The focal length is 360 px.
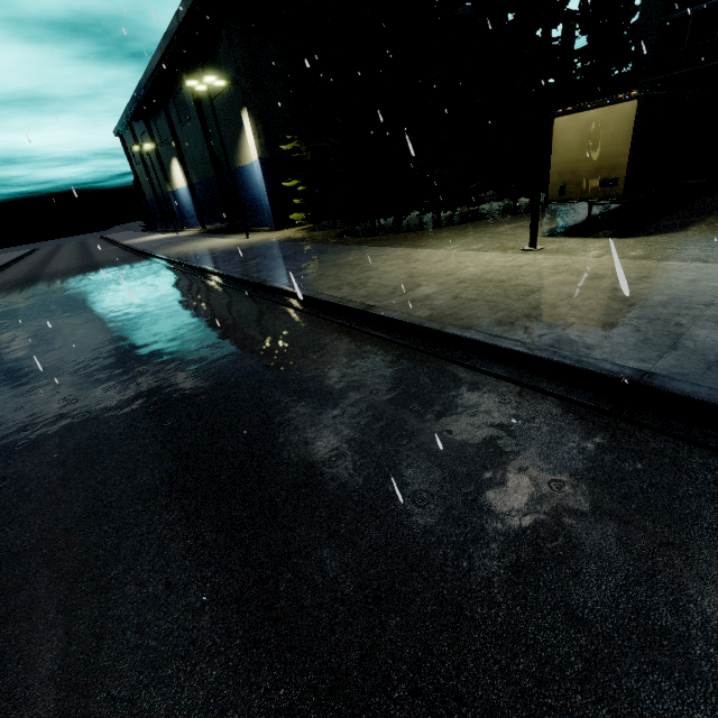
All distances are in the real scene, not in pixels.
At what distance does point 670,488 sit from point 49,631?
204 inches

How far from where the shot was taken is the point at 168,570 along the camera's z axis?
10.2 ft

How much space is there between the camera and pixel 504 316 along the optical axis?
625 centimetres

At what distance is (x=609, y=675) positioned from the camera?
2066mm

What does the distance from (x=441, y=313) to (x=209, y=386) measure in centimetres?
441

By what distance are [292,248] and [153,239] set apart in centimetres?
3150

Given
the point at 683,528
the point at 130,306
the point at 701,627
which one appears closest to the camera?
the point at 701,627

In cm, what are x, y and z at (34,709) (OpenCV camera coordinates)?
(-212, 229, 234)

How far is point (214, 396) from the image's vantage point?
580 centimetres

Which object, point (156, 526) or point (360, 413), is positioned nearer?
point (156, 526)

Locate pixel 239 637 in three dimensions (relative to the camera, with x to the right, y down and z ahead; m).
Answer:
(-0.85, 1.97, 2.54)

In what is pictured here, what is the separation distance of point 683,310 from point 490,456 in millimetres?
4333

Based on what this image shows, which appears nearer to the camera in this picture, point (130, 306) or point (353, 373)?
point (353, 373)

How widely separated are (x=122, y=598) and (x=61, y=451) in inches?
123

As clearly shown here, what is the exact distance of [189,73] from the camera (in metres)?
31.0

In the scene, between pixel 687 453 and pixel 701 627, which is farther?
pixel 687 453

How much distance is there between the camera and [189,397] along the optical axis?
589 cm

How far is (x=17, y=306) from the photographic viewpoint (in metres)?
16.1

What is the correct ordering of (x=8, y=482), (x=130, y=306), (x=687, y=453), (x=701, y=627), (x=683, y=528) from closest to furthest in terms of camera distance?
(x=701, y=627), (x=683, y=528), (x=687, y=453), (x=8, y=482), (x=130, y=306)

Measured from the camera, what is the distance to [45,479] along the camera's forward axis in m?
4.51

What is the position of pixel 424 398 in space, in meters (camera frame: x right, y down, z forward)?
(0.89, 0.54, 4.85)

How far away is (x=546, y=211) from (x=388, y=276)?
39.3 feet

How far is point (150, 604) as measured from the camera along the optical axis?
2.86 meters
